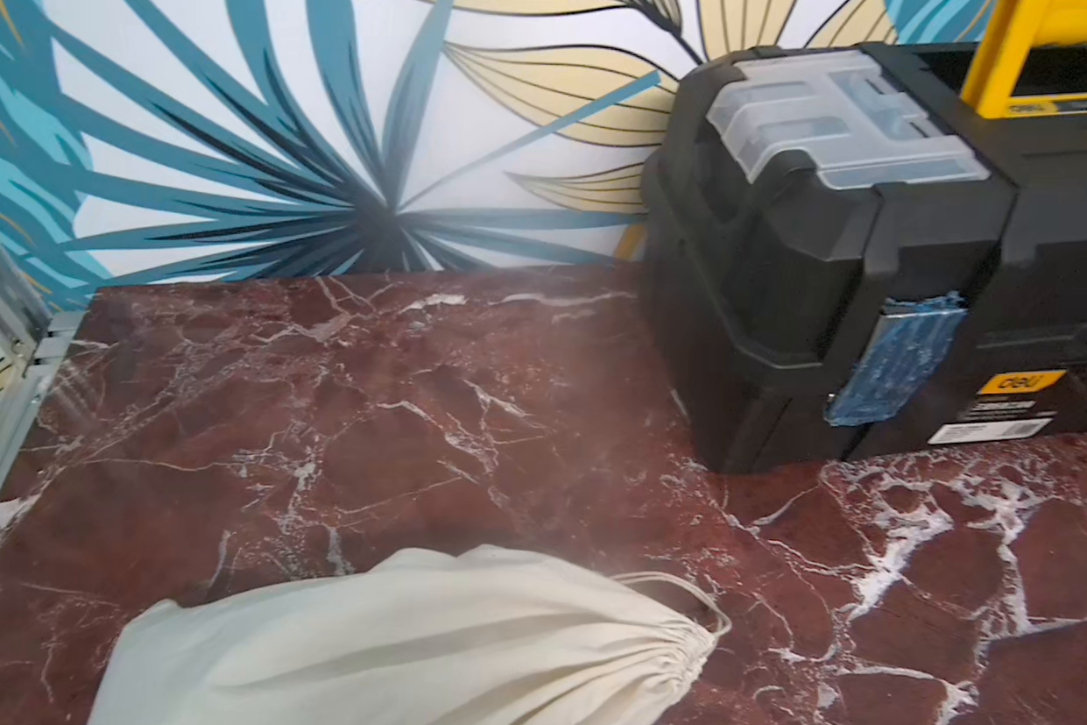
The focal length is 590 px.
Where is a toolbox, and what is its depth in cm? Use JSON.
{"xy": [1036, 232], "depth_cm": 27.7}
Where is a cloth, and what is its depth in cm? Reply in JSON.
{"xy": [405, 685], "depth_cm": 21.0}
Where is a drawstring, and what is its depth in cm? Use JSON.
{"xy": [697, 593], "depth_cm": 35.2}
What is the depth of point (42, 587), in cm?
34.2
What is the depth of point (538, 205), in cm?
49.1
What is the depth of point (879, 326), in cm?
29.1
